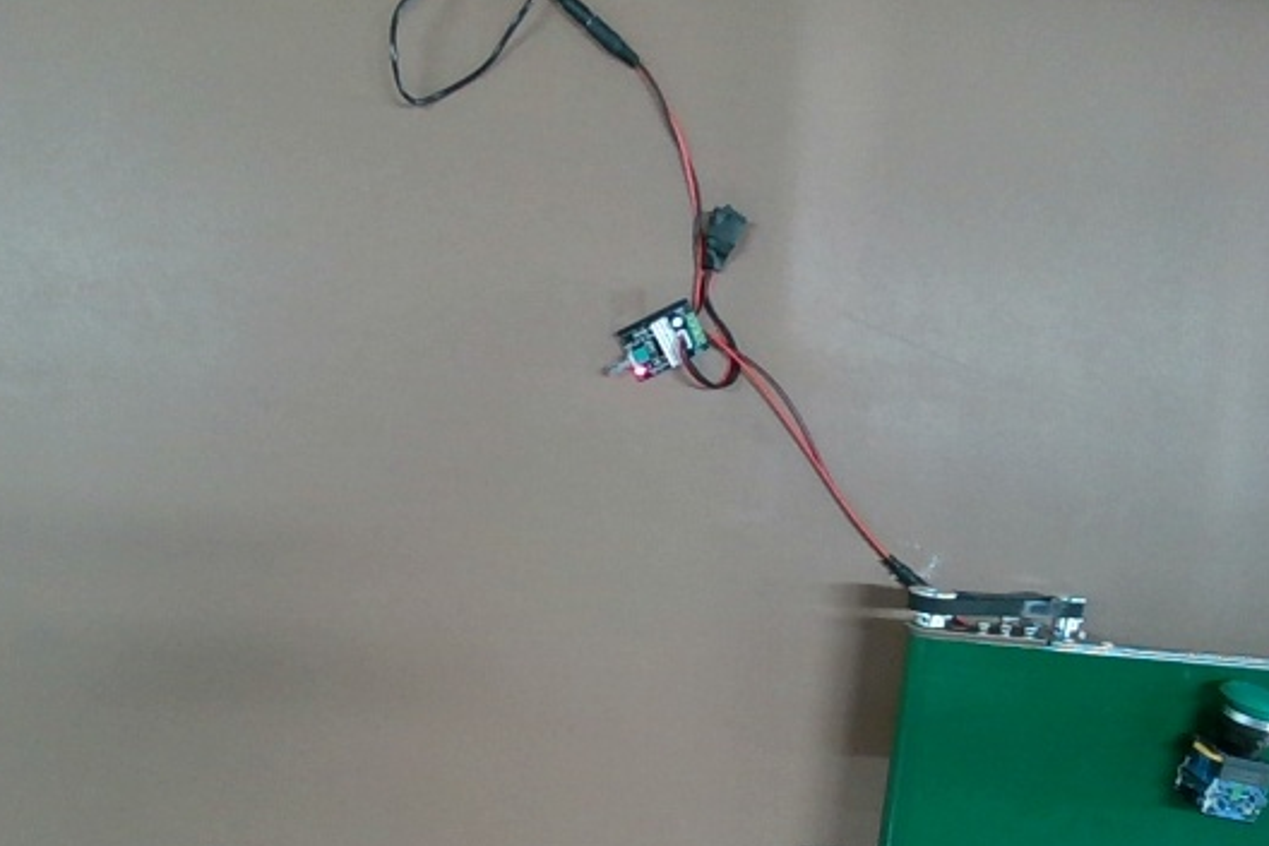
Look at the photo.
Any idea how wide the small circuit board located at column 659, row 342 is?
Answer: To fit around the small circuit board located at column 659, row 342, the fingers should spread 4 centimeters.
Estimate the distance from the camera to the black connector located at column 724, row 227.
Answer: The estimated depth of the black connector located at column 724, row 227 from the camera is 57 centimeters.
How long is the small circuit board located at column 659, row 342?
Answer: The physical length of the small circuit board located at column 659, row 342 comes to roughly 6 centimeters.
